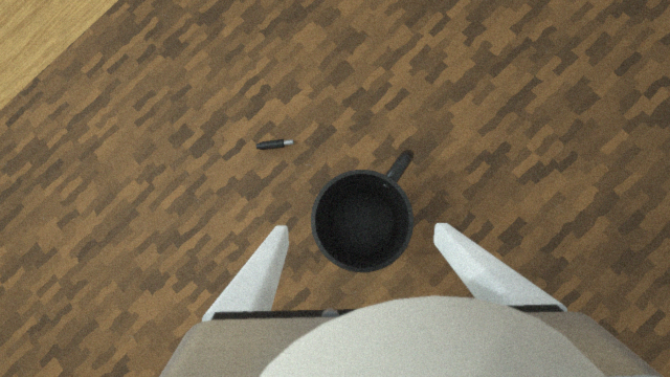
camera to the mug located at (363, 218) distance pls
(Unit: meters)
~0.313 meters

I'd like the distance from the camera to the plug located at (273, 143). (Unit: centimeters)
~32.8 centimeters

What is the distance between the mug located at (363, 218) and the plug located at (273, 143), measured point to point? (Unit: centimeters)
~12.2 centimeters

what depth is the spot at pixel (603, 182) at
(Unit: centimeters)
~29.9 centimeters

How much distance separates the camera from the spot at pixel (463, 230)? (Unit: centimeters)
~30.6 centimeters

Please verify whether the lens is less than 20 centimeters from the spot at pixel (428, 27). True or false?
False

